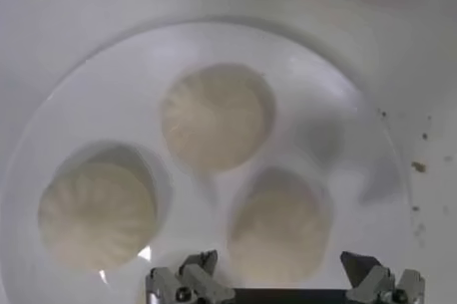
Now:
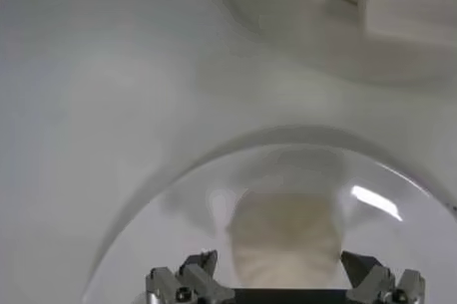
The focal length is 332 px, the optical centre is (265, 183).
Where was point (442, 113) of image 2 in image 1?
[383, 23]
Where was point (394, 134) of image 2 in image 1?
[334, 38]
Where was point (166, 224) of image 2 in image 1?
[102, 96]
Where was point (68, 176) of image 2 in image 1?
[10, 44]
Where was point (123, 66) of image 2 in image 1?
out of view
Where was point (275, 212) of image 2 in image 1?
[210, 97]
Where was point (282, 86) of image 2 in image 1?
out of view
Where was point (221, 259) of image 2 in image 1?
[154, 136]
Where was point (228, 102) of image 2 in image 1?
out of view
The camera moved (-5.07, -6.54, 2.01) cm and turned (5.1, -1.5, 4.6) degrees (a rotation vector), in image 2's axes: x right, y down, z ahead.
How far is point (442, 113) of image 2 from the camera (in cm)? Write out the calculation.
In image 1: (383, 23)
Lens distortion: small
Without the rotation = (383, 23) rotated by (-5.1, 1.5, -4.6) degrees = (376, 48)
Parallax in x = 376 - 442 = -66 px
Pixels from centre = 376 - 265 = 111 px
Depth = (focal length * move right - pixels from centre * move ahead) / parallax = (332 * (-5.07) - 111 * 2.01) / (-66) = (-1683.24 - 223.11) / (-66) = -1906.35 / (-66) = 28.9 cm
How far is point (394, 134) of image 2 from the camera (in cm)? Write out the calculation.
In image 1: (334, 38)
Lens distortion: small
Without the rotation = (334, 38) rotated by (-5.1, 1.5, -4.6) degrees = (330, 66)
Parallax in y = 66 - 134 = -68 px
Pixels from centre = 66 - 183 = -117 px
Depth = (focal length * move down - pixels from centre * move ahead) / parallax = (332 * (-6.54) - (-117) * 2.01) / (-68) = (-2171.28 - (-235.17)) / (-68) = -1936.11 / (-68) = 28.5 cm
